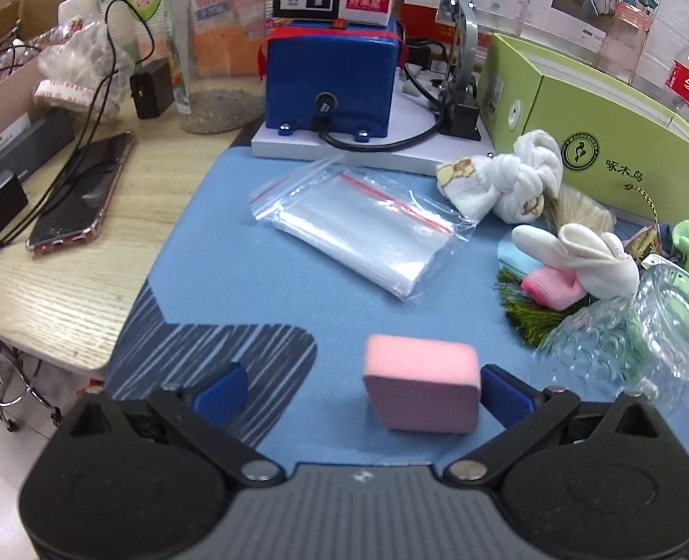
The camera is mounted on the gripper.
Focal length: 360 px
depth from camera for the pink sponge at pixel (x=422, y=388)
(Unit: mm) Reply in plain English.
The pink sponge at pixel (x=422, y=388) sits about 107 millimeters away.
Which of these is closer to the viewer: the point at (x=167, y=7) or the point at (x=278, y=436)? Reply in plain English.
The point at (x=278, y=436) is nearer.
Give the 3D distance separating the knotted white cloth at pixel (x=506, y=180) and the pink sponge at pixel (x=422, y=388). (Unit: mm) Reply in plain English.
The distance is about 147 millimeters.
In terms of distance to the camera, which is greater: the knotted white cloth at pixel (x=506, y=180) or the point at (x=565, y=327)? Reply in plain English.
My answer is the knotted white cloth at pixel (x=506, y=180).
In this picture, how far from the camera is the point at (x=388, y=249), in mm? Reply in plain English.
Maybe 191 millimeters.
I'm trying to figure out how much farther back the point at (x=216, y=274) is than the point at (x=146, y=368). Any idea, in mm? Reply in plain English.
Around 39 millimeters, I think.
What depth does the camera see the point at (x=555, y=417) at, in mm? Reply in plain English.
About 73 millimeters.
